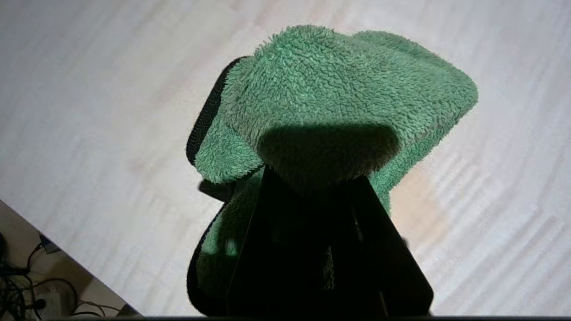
Q: i need the depth for the spot at pixel (x=41, y=65)
[inches] No need to be exact.
A: 9
Q: i need the depth for the spot at pixel (x=520, y=40)
[inches] No need to be exact.
A: 7
Q: i need the depth for the spot at pixel (x=149, y=40)
[inches] No need to be exact.
A: 8
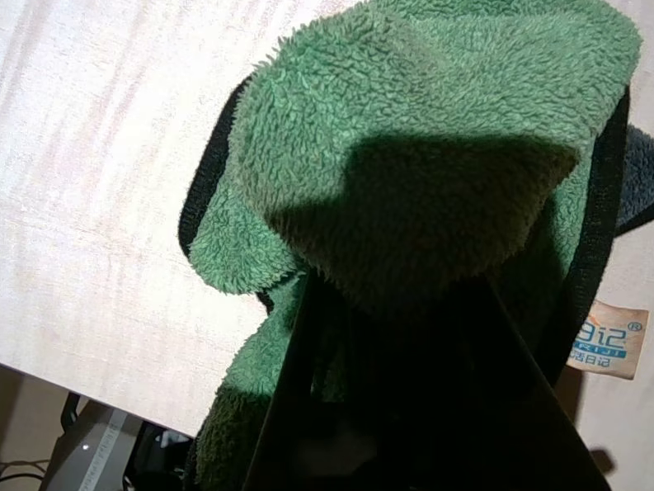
Q: i need the depth for the spot at pixel (x=72, y=77)
[inches] No need to be exact.
A: 9
Q: i need the depth for the spot at pixel (x=112, y=25)
[inches] No need to be exact.
A: 9
Q: i need the depth for the spot at pixel (x=150, y=168)
[inches] No need to be exact.
A: 9
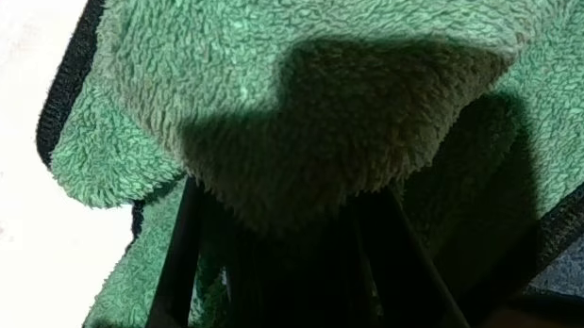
Q: i need the depth for the spot at pixel (x=100, y=180)
[inches] No need to be exact.
A: 5
Q: i need the depth for the spot at pixel (x=545, y=147)
[inches] No need to be exact.
A: 5
Q: i need the depth for the spot at pixel (x=146, y=194)
[inches] No need to be exact.
A: 5
